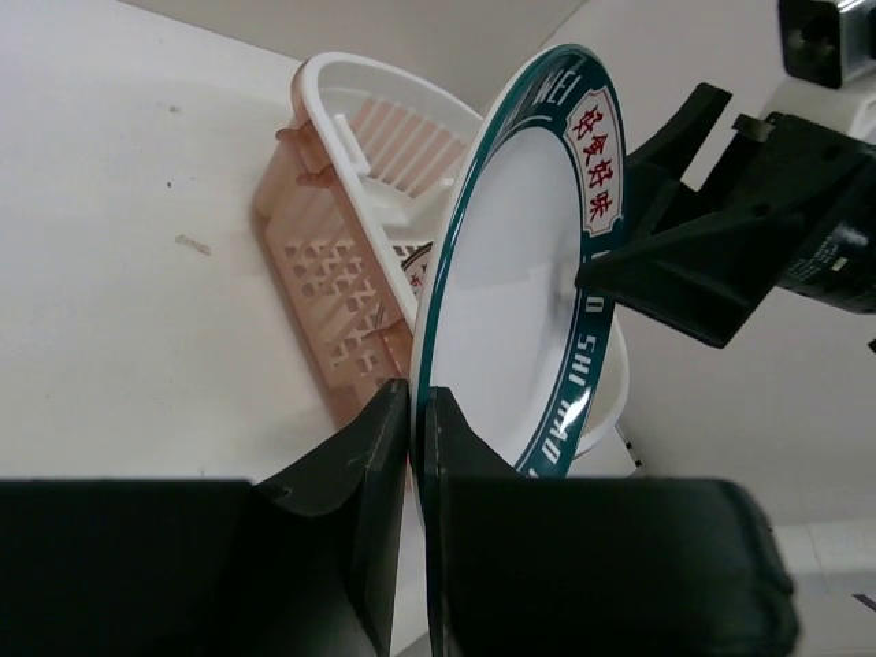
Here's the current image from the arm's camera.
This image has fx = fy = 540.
1. Keeping the small round white blue-rimmed plate at [509, 336] where it is, which way must the dish rack at [351, 195] be moved to reach it, right or left? Format: JSON
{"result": "right"}
2. To reach the small round white blue-rimmed plate at [509, 336], which vertical direction in the picture must the dish rack at [351, 195] travel? Format: JSON
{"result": "down"}
3. To get the dish rack at [351, 195] over to the small round white blue-rimmed plate at [509, 336], would it have to move closer to the camera or farther from the camera? Format: JSON
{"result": "closer"}
